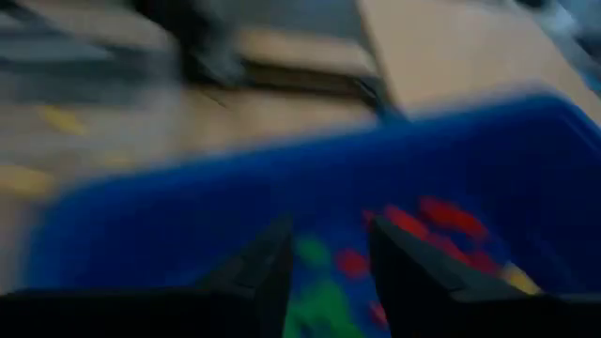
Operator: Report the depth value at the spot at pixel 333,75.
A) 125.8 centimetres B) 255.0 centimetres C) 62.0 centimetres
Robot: C) 62.0 centimetres
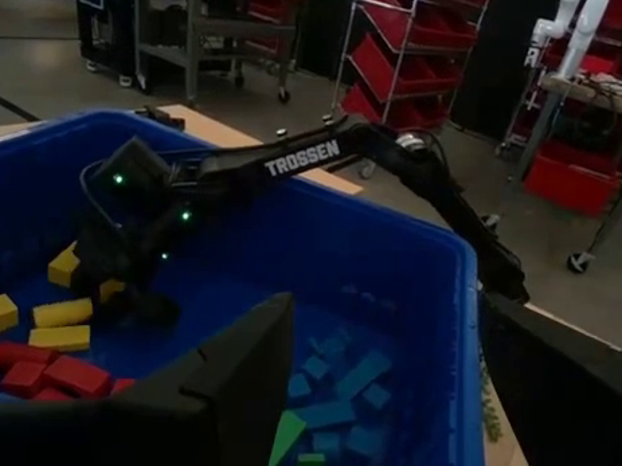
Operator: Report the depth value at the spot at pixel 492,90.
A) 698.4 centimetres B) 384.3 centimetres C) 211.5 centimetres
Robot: B) 384.3 centimetres
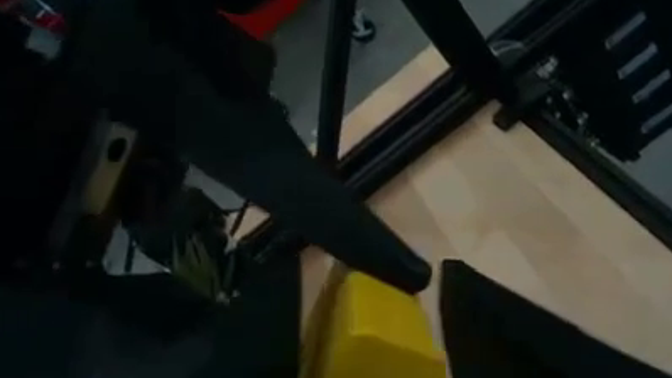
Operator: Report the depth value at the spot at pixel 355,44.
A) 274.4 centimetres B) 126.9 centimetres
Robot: A) 274.4 centimetres
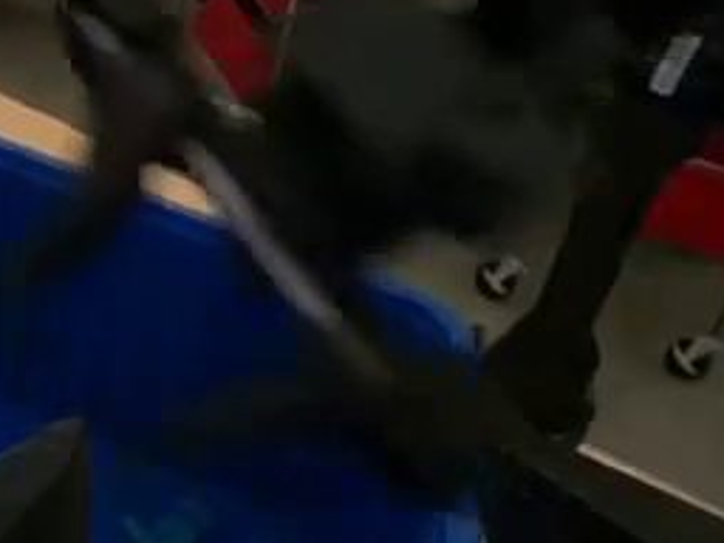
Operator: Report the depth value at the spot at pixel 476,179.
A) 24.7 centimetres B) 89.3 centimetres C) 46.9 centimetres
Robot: A) 24.7 centimetres
